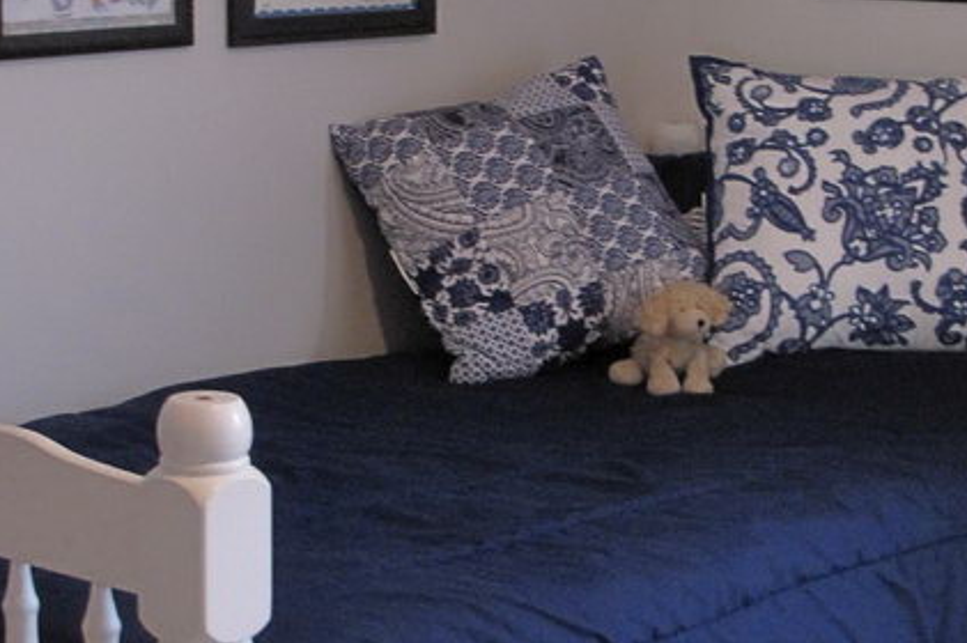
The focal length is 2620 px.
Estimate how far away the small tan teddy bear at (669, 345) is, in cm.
343.0
